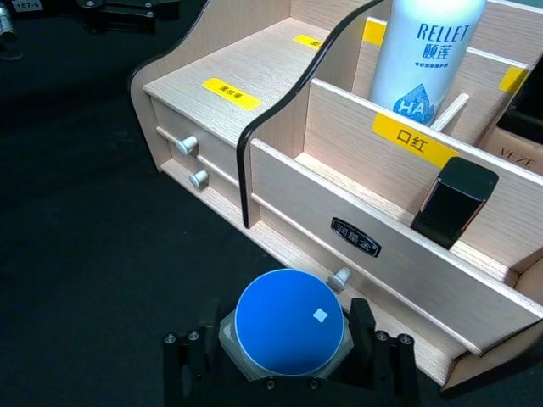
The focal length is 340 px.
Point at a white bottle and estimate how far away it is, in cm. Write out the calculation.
Pixel: (424, 55)
Edge pixels: (385, 32), (459, 64)
Size in pixels = sqrt((459 - 385)**2 + (64 - 32)**2) = 81 px
Actual size ~ 4.3 cm
Distance = focal length * actual size / size in pixels = 340 * 4.3 / 81 = 18.0 cm
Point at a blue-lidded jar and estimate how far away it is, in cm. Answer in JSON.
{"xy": [288, 319], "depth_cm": 16.4}
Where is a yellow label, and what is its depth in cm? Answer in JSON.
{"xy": [416, 141], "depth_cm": 18.5}
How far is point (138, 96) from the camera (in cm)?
24.9
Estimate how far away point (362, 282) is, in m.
0.21
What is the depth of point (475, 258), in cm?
19.8
